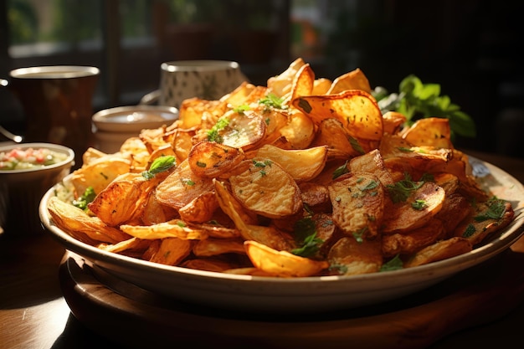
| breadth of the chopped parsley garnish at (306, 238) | 0.7 in |
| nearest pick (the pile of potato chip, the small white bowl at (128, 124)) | the pile of potato chip |
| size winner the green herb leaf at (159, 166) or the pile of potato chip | the pile of potato chip |
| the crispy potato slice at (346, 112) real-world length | 2.5 in |
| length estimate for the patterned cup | 4.0 in |
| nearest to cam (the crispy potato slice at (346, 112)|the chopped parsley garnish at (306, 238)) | the chopped parsley garnish |
